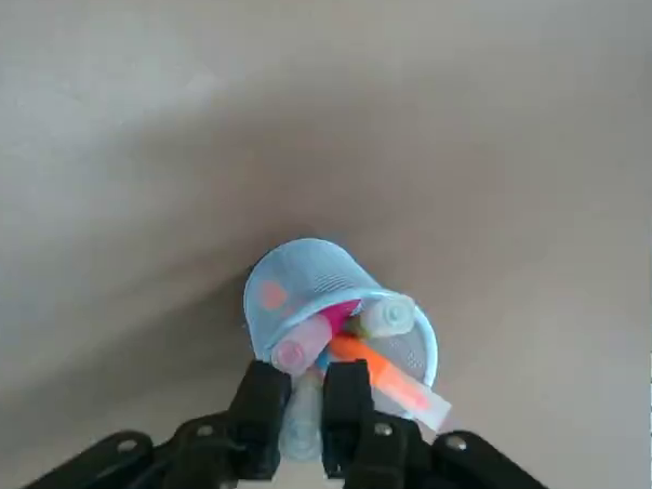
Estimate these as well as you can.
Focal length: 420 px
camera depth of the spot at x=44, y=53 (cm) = 20.7
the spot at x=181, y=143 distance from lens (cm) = 23.5
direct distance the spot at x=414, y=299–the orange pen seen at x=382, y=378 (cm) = 10.9
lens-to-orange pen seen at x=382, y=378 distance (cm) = 20.8
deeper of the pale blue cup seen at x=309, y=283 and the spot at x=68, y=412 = spot at x=68, y=412
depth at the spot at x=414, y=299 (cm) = 30.7
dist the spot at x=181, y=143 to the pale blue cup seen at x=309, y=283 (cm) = 11.0
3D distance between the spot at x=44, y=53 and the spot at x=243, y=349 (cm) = 19.7
